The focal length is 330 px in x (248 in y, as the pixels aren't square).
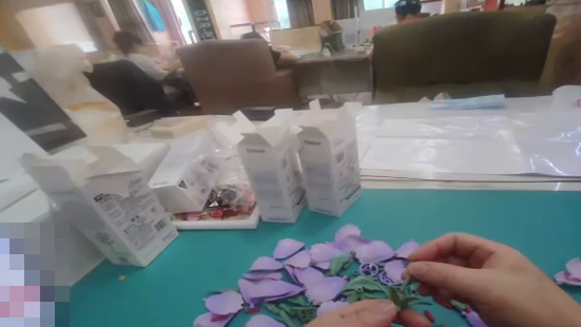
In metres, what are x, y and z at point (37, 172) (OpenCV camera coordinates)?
(-0.290, 0.017, 0.407)

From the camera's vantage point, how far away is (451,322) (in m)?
0.303

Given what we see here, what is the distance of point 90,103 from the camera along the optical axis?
1040 mm

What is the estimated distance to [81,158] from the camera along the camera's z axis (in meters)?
0.484

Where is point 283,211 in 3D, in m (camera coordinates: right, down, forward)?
(-0.009, 0.102, 0.516)

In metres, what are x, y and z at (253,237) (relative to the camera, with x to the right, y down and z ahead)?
(-0.055, 0.153, 0.505)

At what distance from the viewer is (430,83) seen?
5.337 feet

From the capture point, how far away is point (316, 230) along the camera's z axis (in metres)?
0.492

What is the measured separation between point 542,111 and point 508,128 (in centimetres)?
14.2

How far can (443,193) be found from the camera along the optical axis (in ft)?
1.751

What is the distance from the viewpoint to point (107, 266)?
50.3 cm

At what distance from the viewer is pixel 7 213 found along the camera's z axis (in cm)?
49.0

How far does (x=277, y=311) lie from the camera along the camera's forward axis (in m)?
0.354
